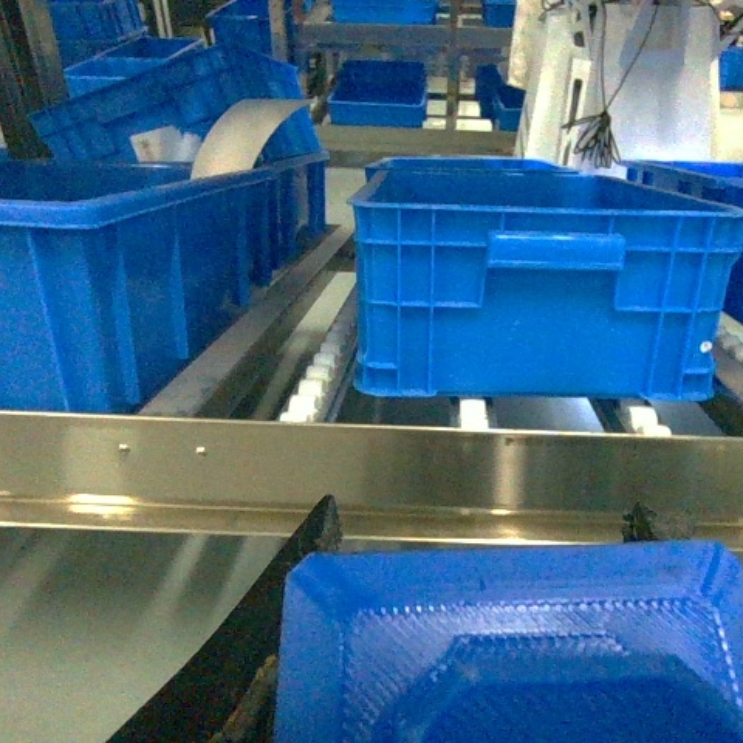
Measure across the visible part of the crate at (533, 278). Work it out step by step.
Actual size: about 29.7 cm
Edges: (357, 276), (728, 281)
Size in pixels = sqrt((728 - 357)^2 + (281 - 276)^2) = 371 px
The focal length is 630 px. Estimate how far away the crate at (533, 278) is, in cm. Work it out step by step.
Depth = focal length * actual size / size in pixels = 630 * 29.7 / 371 = 50.4 cm
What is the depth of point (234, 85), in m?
0.865
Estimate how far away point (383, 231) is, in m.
0.474
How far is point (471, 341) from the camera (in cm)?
51.4
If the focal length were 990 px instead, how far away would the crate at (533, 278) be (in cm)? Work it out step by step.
Depth = focal length * actual size / size in pixels = 990 * 29.7 / 371 = 79.3 cm
